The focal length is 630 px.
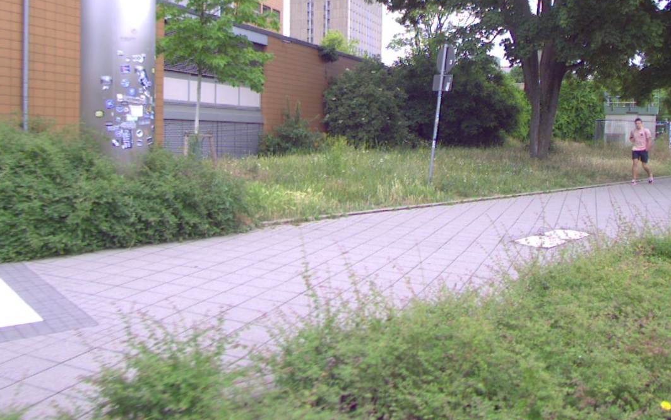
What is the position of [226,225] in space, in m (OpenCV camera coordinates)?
(-1.40, 0.18, 8.07)

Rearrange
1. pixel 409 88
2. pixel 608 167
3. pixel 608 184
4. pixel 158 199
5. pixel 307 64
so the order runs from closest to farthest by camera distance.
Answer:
pixel 158 199 < pixel 608 184 < pixel 608 167 < pixel 307 64 < pixel 409 88

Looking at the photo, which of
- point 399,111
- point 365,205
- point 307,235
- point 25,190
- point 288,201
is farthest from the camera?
point 399,111

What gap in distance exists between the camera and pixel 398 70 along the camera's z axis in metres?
31.0

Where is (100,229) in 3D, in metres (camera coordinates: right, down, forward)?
(-2.61, 0.20, 6.94)

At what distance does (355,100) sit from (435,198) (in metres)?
16.1

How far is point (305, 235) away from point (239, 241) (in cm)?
89

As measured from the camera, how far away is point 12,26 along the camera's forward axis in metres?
13.7

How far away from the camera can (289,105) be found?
25032 mm

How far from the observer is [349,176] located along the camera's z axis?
13.0 metres

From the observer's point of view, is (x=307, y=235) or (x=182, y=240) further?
(x=307, y=235)

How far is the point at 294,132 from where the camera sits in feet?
76.2

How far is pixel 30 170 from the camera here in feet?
22.5

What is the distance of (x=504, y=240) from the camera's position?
8.16 m

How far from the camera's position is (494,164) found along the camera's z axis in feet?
58.4

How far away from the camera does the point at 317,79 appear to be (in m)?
27.2

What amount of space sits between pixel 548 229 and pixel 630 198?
5.46 m

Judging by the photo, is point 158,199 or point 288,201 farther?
point 288,201

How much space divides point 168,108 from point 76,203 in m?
12.8

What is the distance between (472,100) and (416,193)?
2047cm

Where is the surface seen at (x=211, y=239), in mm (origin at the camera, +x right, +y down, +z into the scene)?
(-1506, 336, 7645)

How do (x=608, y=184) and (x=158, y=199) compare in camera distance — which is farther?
(x=608, y=184)

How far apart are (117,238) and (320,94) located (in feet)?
70.1
